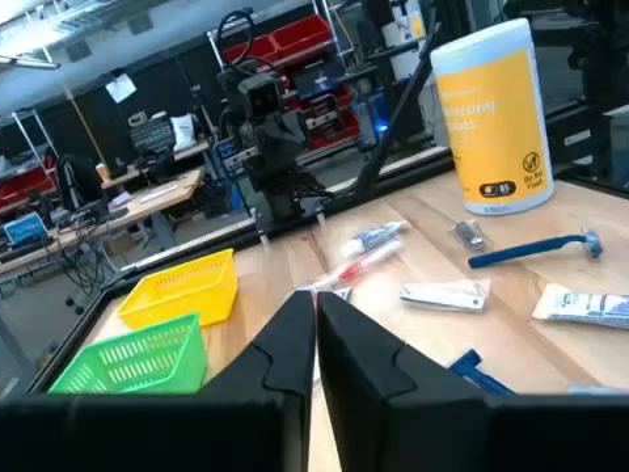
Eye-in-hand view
What side-to-side motion aligns the claw with the blue razor near (549, 244)?
(A) 250 mm to the right
(B) 250 mm to the left
(A) 250 mm to the right
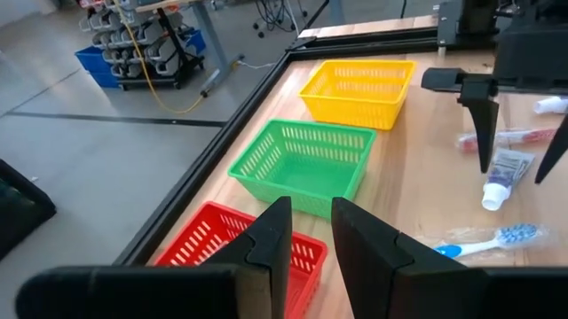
What side-to-side motion aligns the claw with the small tube near (511, 160)?
(A) 237 mm to the right
(B) 237 mm to the left
(A) 237 mm to the right
